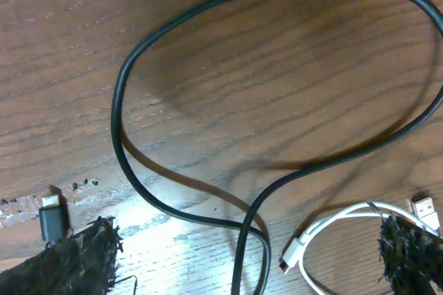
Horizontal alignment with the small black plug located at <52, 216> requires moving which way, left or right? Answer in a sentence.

From the hand's current position, the small black plug located at <52, 216> is to the left.

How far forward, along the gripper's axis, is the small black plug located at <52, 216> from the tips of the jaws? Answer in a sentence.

The forward offset of the small black plug located at <52, 216> from the gripper's fingertips along the approach axis is 5.5 cm.

